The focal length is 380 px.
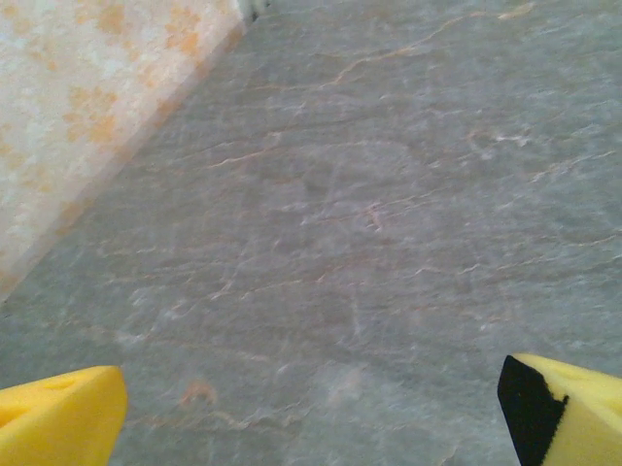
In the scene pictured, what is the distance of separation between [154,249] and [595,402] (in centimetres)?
25.2

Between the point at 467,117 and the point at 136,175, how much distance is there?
26.4 centimetres

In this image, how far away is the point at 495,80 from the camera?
289 millimetres

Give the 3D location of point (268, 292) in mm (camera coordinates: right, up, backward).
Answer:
(-22, -34, -222)

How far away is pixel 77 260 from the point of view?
0.897ft

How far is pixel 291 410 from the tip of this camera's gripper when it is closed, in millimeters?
100

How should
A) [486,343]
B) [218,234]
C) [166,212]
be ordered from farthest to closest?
1. [166,212]
2. [218,234]
3. [486,343]

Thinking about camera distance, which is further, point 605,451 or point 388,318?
point 388,318

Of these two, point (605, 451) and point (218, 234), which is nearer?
point (605, 451)

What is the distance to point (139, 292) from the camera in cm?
24.3

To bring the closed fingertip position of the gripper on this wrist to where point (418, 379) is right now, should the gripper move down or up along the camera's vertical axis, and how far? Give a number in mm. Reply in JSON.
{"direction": "down", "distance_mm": 32}

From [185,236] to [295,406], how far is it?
0.140 m

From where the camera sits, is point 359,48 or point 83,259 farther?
point 359,48

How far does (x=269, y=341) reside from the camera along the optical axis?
0.204m

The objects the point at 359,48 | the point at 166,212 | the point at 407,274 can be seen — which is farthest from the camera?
the point at 359,48

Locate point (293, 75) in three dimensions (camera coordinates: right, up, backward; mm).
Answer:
(-12, 149, -357)

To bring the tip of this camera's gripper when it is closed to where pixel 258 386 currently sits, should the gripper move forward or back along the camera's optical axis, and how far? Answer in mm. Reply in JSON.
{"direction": "forward", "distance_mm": 97}

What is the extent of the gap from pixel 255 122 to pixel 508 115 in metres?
0.195

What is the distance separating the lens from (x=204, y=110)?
0.356 meters

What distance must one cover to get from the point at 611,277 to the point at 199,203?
250 mm

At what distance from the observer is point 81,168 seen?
32.6cm

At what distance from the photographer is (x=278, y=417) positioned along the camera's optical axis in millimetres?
179

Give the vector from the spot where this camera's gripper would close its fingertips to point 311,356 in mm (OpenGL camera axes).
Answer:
(1, -28, -100)

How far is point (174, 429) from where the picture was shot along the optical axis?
0.187m

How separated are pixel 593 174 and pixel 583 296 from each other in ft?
0.274

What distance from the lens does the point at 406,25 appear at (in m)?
0.365

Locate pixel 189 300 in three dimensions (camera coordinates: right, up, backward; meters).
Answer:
(-0.071, -0.040, -0.231)
